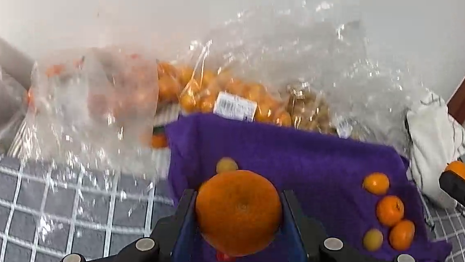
Query: left or right: which way should the purple towel near x=324, y=169 move to be centred horizontally in the shot?
Result: left
Query: The purple towel near x=324, y=169 is where the large orange mandarin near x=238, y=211 has to end up. Which way does it move, left or right?
Result: right
Query: Does the large orange mandarin measure over 0.018 metres across?
Result: Yes
Query: Looking at the large orange mandarin, would the purple towel near x=324, y=169 have to come closer to the camera or go farther from it to end up there?
Result: closer
